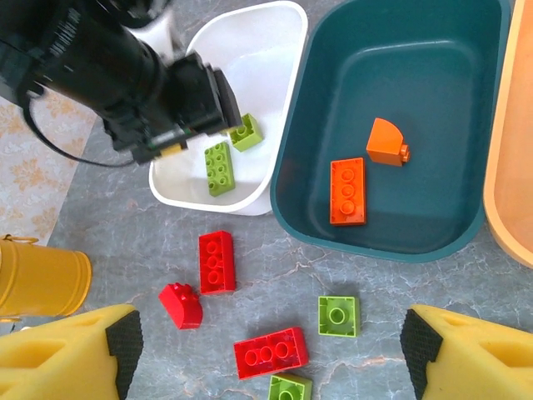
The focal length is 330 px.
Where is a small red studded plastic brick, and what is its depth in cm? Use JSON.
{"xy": [181, 304], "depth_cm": 33.7}
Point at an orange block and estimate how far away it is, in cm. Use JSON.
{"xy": [346, 200], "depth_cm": 30.6}
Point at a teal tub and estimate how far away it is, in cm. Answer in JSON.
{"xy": [415, 64], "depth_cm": 33.1}
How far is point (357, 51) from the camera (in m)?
0.36
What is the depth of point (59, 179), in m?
0.61
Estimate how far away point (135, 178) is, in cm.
48.0
